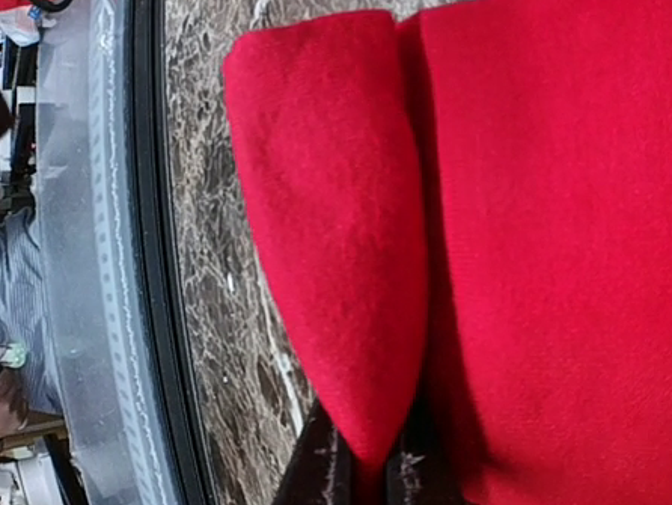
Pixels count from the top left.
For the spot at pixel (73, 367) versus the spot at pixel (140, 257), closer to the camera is the spot at pixel (140, 257).
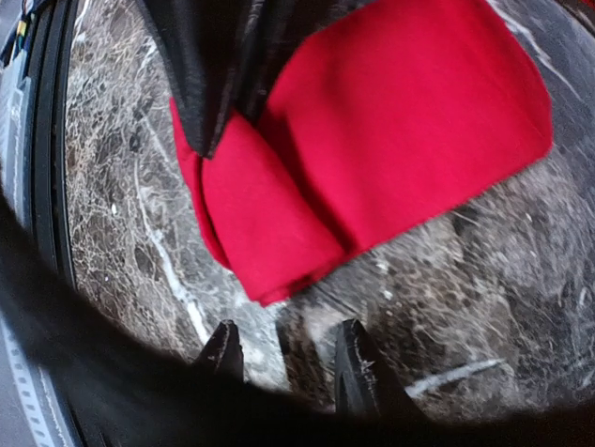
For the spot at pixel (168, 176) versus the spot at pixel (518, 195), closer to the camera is the spot at pixel (518, 195).
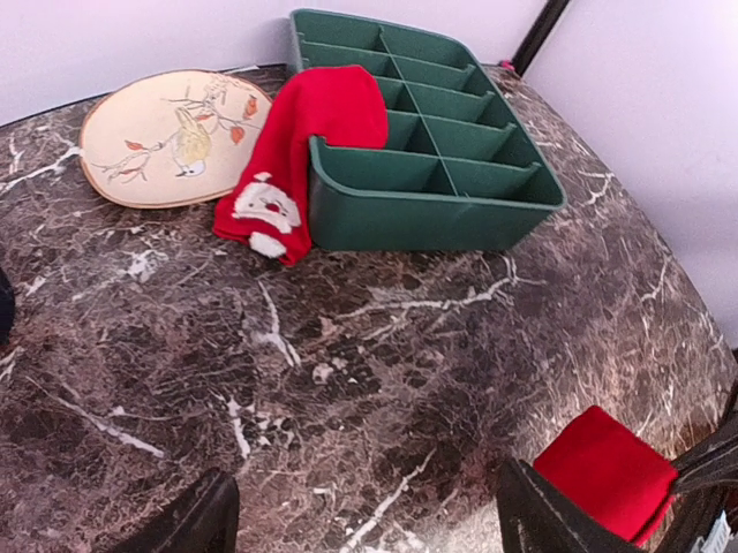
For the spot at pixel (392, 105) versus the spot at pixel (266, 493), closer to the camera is the spot at pixel (266, 493).
